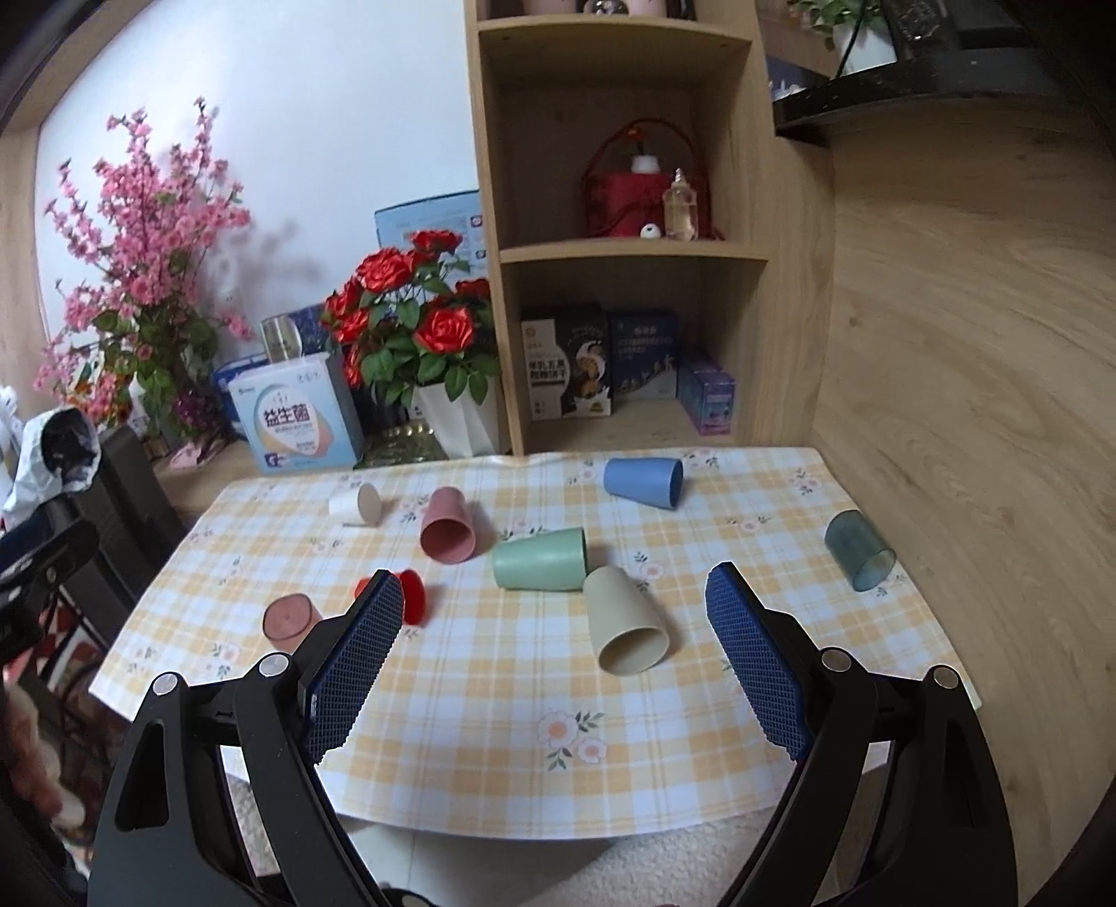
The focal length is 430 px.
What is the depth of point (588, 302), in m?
0.924
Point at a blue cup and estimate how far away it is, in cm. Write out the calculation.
Location: (653, 480)
Endpoints: (640, 502), (645, 459)
Span in pixels = √((645 − 640)² + (502 − 459)²) = 43 px
Real span ≈ 6.2 cm
Distance = focal length × real span / span in pixels = 430 × 6.2 / 43 = 62.0 cm
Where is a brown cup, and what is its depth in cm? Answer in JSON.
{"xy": [292, 615], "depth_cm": 35.9}
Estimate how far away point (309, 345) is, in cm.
81.1
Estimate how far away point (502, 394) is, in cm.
73.3
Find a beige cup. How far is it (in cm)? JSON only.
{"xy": [629, 621], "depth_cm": 36.3}
